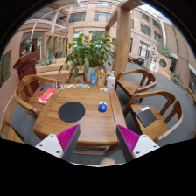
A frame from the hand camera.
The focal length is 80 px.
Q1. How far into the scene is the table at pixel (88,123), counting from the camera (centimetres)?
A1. 48.9

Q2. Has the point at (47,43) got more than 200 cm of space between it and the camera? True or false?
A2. true

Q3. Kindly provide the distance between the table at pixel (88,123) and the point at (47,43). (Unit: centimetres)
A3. 656.8

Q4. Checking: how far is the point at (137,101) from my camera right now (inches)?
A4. 63.5

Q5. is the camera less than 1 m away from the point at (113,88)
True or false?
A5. true

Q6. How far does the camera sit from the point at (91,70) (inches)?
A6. 45.4

